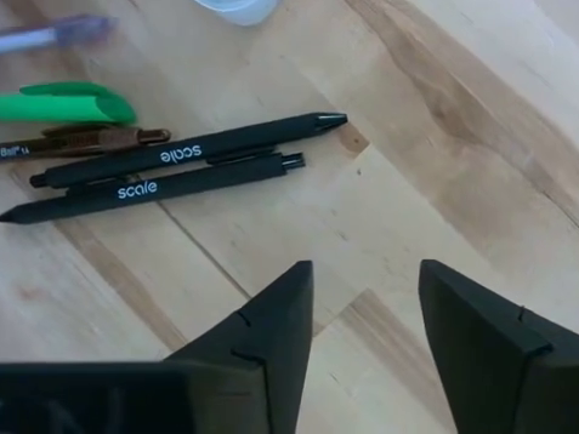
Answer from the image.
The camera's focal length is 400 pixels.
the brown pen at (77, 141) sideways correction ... left by 128mm
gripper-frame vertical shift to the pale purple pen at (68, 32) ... up by 71mm
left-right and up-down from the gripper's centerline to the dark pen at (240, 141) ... left by 52mm and up by 26mm
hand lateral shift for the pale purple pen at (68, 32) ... left by 135mm
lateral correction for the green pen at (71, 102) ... left
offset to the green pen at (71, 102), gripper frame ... left by 127mm, up by 42mm and forward by 81mm
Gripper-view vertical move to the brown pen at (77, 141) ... up
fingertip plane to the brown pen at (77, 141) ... 80mm
